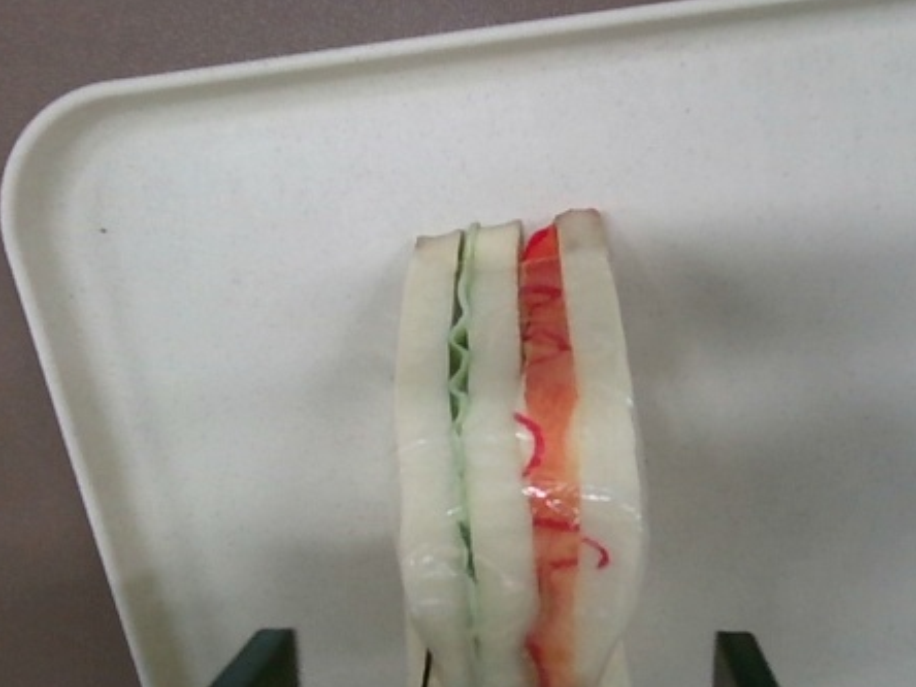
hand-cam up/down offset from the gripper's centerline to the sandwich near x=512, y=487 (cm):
up: 3.5
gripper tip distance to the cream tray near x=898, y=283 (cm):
13.4
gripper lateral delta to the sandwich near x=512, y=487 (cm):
right: 0.1
